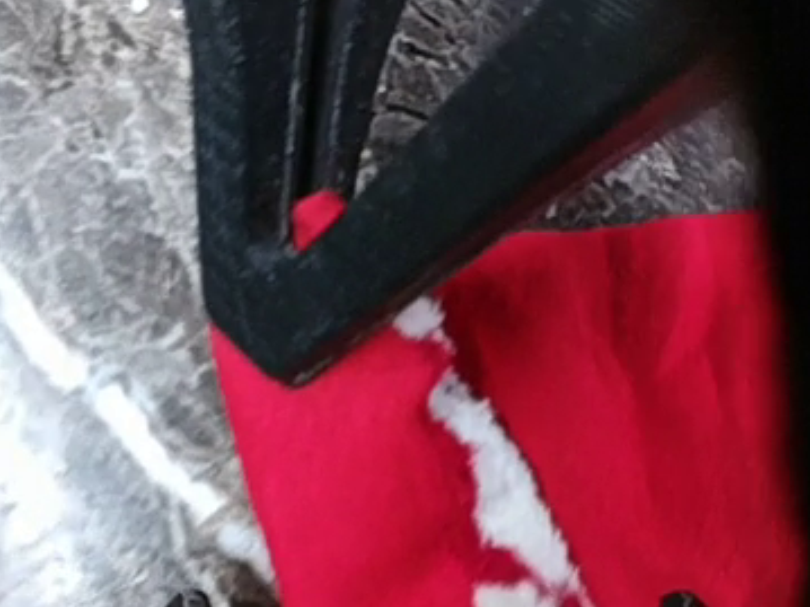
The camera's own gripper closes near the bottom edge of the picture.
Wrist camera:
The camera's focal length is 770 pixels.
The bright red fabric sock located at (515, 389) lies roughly 0.039 m from the fingertips.
